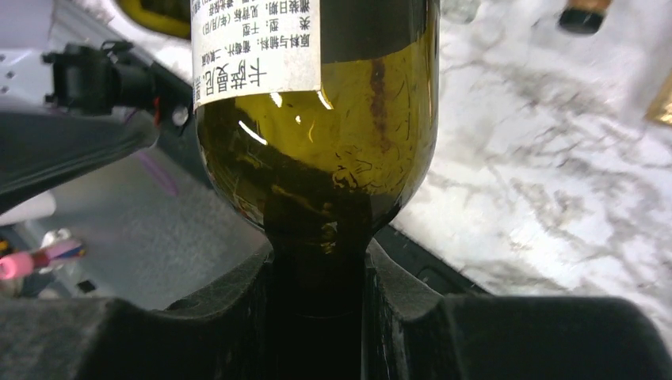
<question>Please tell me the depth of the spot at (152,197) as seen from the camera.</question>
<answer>Relative to the camera, the spot at (152,197) sits at a depth of 60.1 centimeters.</answer>
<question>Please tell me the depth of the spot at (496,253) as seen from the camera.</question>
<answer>Relative to the camera, the spot at (496,253) sits at a depth of 36.6 centimeters.</answer>
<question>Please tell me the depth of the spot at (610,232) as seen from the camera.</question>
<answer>Relative to the camera, the spot at (610,232) sits at a depth of 31.7 centimeters.</answer>
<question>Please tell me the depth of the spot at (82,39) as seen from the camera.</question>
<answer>Relative to the camera, the spot at (82,39) sits at a depth of 61.4 centimeters.</answer>
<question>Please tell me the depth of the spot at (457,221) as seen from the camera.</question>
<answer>Relative to the camera, the spot at (457,221) sits at a depth of 37.8 centimeters.</answer>
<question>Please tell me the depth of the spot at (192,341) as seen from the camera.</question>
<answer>Relative to the camera, the spot at (192,341) sits at a depth of 6.0 centimeters.</answer>
